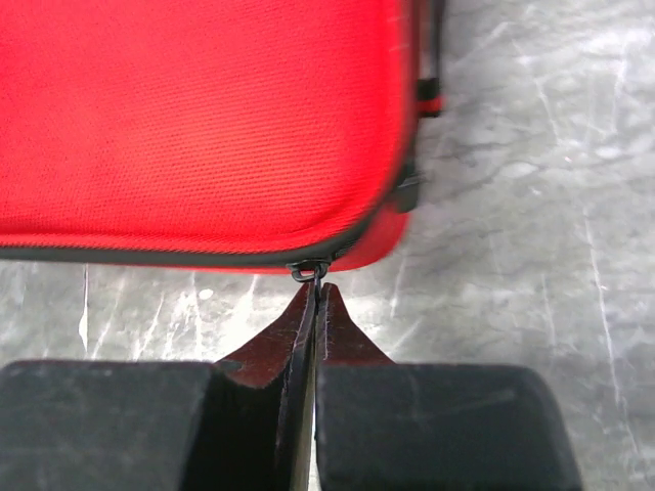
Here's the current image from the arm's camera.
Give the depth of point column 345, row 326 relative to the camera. Approx. 4.0in.
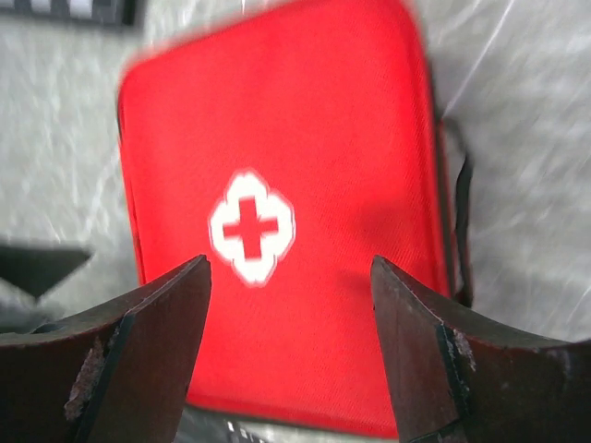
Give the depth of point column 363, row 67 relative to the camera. Approx. 7.3in.
